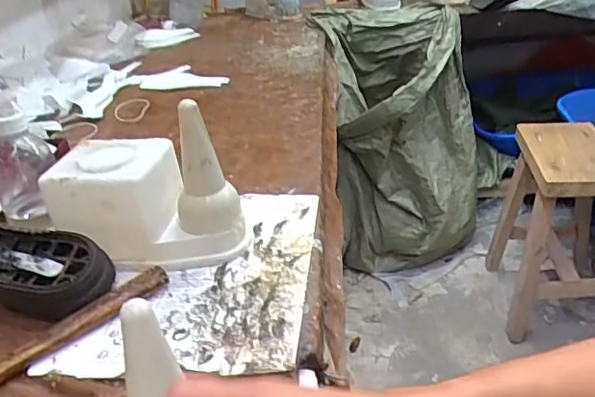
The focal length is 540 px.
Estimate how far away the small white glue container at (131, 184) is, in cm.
60.1
